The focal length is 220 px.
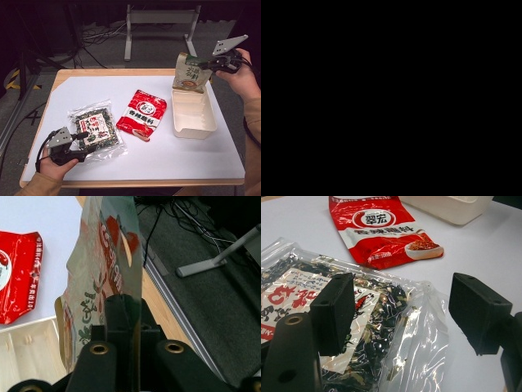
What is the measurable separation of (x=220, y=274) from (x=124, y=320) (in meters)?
1.77

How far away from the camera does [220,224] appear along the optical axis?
6.505 ft

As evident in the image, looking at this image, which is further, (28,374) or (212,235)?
(212,235)

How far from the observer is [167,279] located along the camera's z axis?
57.54 inches

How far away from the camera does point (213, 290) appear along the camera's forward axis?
1.60 metres

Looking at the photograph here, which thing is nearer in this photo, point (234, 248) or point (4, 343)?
point (4, 343)

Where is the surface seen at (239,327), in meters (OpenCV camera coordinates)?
(0.708, 0.219, 1.545)

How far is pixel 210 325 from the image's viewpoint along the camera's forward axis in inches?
56.79

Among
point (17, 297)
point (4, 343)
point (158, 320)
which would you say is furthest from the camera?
point (158, 320)

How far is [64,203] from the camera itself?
43.3cm

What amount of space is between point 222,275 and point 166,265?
48.8 centimetres

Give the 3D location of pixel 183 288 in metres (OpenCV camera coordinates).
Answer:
(0.341, -0.036, 1.487)

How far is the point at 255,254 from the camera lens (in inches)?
59.46

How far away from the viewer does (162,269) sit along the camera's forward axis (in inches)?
58.11

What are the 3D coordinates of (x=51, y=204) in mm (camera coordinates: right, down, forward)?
(-153, -174, 416)

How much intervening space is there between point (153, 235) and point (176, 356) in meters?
1.59

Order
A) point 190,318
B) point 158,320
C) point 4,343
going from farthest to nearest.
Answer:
point 190,318
point 158,320
point 4,343

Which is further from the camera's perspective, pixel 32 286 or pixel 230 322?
pixel 230 322

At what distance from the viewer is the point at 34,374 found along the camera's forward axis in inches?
10.62

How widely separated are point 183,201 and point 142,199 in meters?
0.46

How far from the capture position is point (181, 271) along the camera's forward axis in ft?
4.92

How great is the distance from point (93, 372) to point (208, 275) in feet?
5.56

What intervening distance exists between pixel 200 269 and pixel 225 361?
61.1cm
